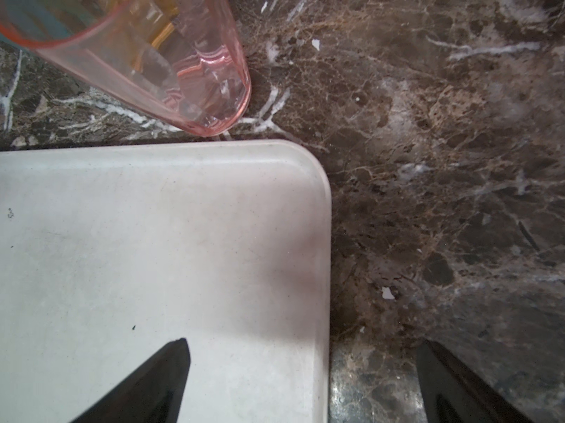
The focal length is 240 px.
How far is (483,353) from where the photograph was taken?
116 mm

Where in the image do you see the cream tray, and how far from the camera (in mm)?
(111, 238), 179 mm

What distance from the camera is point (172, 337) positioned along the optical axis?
15.7cm

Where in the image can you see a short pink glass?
(185, 73)

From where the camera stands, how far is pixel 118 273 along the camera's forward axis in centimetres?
17.4

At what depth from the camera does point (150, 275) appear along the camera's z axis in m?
0.167

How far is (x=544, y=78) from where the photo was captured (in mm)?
125

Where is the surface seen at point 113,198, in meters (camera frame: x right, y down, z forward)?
(-0.122, -0.009, 0.183)

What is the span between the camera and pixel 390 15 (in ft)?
0.500

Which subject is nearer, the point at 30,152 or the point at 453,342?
the point at 453,342

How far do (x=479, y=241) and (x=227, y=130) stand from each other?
169mm

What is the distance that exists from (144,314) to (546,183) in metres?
0.252

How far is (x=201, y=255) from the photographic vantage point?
16.0 centimetres

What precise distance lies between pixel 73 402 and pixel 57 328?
48mm

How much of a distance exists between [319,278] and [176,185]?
0.114 meters

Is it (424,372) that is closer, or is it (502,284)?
(424,372)

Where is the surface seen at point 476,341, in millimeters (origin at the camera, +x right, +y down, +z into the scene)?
(104, 65, 118)

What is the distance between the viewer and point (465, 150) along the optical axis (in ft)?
0.429

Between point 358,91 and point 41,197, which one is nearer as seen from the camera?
point 358,91
